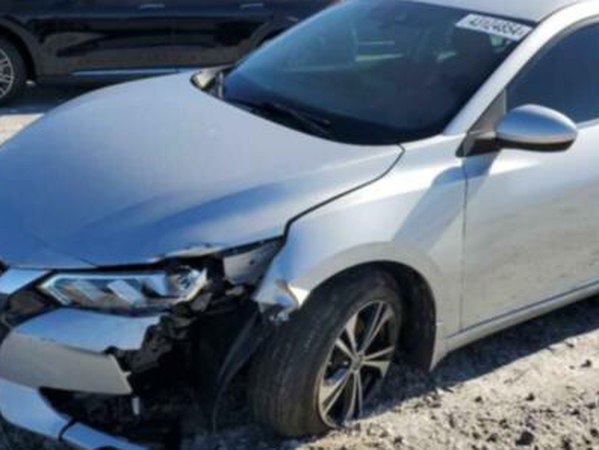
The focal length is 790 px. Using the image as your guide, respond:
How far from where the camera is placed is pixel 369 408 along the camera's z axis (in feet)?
10.8

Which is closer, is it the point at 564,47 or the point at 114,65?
the point at 564,47

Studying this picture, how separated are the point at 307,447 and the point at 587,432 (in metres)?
1.19

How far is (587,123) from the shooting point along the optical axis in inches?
137

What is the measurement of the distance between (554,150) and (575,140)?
211 mm

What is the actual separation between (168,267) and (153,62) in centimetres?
638

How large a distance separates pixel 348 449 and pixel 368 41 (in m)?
1.92

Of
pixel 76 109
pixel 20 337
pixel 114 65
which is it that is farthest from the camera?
pixel 114 65

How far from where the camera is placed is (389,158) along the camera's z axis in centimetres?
296

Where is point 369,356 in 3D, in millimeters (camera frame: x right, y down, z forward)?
(277, 518, 3102)

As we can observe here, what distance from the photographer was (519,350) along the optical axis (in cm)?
379

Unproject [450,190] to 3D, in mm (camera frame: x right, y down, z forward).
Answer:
(576, -134, 3012)

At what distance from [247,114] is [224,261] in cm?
98

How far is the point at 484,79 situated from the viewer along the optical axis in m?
3.22

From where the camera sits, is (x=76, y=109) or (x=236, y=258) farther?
(x=76, y=109)

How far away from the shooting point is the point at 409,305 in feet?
10.4

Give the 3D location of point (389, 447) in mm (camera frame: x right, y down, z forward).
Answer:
(348, 863, 3036)

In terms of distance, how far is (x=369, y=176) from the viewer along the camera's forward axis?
113 inches

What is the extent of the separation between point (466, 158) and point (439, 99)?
31 cm

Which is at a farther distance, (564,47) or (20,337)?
(564,47)

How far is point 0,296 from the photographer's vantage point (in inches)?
101

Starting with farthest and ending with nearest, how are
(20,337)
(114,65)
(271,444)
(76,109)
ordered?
(114,65) > (76,109) > (271,444) > (20,337)

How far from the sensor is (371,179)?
2871 mm
